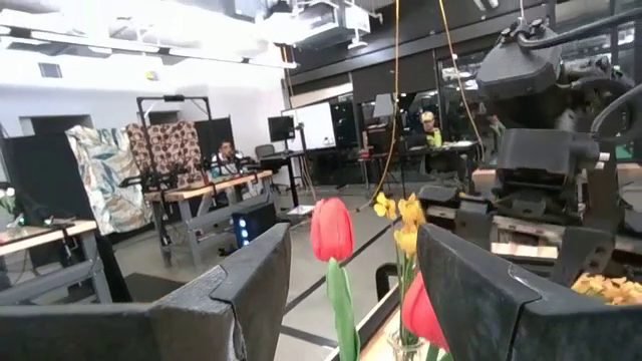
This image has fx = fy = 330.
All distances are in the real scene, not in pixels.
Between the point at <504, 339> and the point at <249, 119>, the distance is 5.95 meters.
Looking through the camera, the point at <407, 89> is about 5.04 meters away.
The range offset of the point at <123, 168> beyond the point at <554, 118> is 4.28 meters.
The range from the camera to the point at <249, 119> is 5.74 meters.
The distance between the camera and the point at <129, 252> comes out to 4.29 meters.
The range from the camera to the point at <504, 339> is 0.06 meters.
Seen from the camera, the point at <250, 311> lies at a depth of 0.07 meters.
